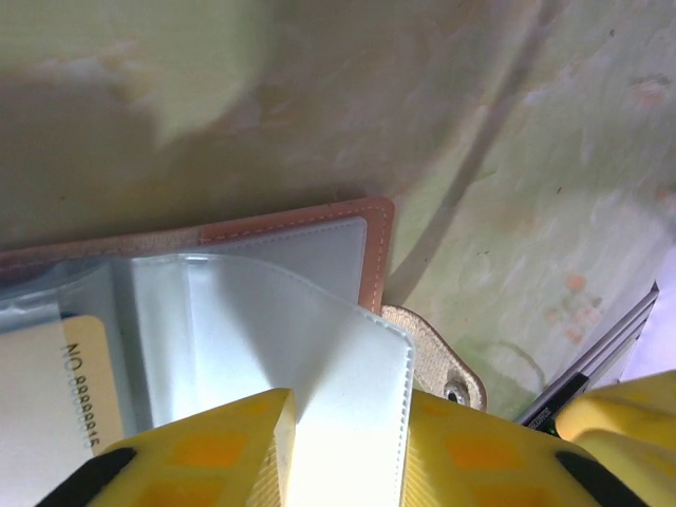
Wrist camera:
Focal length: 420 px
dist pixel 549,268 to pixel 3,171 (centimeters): 25
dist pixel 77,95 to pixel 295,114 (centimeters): 4
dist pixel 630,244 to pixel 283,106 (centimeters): 36
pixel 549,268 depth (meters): 0.24
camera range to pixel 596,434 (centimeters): 10
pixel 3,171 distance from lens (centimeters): 7
